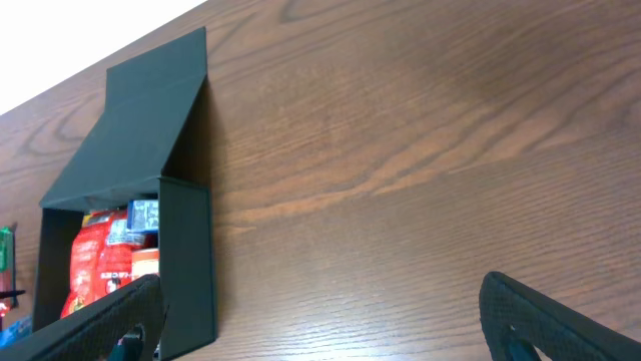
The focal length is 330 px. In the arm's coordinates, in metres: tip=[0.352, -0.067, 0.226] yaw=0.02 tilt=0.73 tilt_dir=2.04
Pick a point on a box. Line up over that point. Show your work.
Box: pixel (118, 170)
Spot straight below the gripper: (408, 266)
Gap right in the image ~ -0.316 m
Gap up in the image ~ 0.104 m
Image right, in the arm's axes = (cos(yaw), sin(yaw)) = (cos(0.02), sin(0.02)) = (1.000, 0.020)
Image up, in the arm's axes = (-sin(yaw), cos(yaw)) = (-0.020, 1.000)
Move = gap right * image right + gap up * image up = -0.316 * (1.000, 0.020) + 0.104 * (-0.020, 1.000) = (-0.318, 0.098) m
Goal = tip + move = (0.352, -0.067) + (-0.318, 0.098) = (0.034, 0.031) m
Distance to move = sqrt((-0.318)**2 + 0.098**2) = 0.333 m
Lined up already (within 0.02 m)? 0.333 >= 0.02, so no
